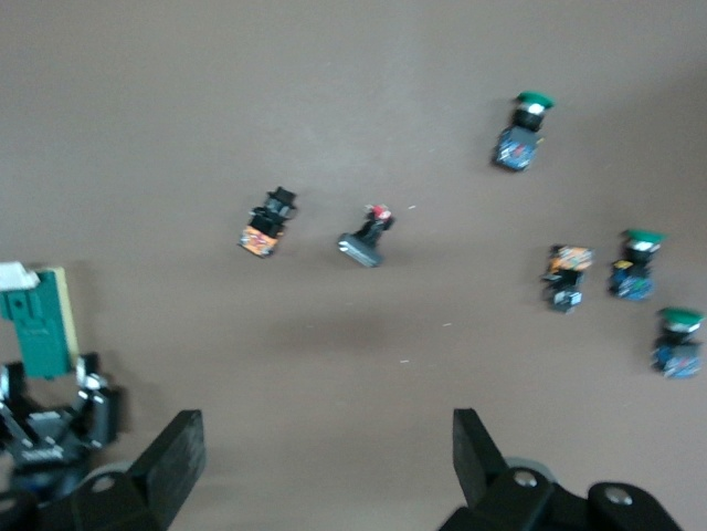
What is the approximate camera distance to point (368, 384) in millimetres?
522

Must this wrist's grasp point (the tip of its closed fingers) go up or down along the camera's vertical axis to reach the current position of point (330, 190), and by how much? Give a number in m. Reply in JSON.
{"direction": "up", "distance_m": 0.146}

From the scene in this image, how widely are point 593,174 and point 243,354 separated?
0.461 meters

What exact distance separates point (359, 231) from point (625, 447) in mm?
445

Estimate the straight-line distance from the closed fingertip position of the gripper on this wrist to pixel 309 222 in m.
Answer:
0.344

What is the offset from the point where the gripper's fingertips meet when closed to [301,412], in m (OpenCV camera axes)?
(-0.057, 0.118, 0.362)

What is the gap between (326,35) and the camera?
0.456 meters

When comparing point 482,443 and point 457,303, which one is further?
point 457,303

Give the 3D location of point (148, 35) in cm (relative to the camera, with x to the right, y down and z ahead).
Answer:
(-22.1, -24.6, 45.1)

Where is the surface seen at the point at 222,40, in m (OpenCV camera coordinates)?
(-0.143, -0.243, 0.454)

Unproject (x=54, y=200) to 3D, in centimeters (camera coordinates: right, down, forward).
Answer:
(-33.7, -7.4, 47.4)

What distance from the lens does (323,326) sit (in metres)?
0.508

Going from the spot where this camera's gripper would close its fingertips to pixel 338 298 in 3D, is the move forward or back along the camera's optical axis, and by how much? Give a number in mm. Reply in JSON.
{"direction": "forward", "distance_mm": 339}

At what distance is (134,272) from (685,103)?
657 mm

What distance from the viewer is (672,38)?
468mm

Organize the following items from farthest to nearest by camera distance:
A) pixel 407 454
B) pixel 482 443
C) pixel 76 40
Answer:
1. pixel 407 454
2. pixel 76 40
3. pixel 482 443

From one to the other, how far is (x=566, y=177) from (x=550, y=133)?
53 mm

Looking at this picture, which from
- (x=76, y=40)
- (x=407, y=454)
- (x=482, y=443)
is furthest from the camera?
(x=407, y=454)

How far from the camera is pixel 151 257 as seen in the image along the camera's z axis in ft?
1.603

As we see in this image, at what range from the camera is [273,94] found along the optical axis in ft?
1.523

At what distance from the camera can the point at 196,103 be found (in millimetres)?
463

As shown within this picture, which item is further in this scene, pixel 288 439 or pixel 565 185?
pixel 288 439

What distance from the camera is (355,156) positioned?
47.7cm

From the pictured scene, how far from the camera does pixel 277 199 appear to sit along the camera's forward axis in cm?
45.6

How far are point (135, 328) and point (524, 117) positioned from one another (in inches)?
19.65

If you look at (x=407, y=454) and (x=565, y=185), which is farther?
(x=407, y=454)

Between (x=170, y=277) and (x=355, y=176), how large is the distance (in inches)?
9.53
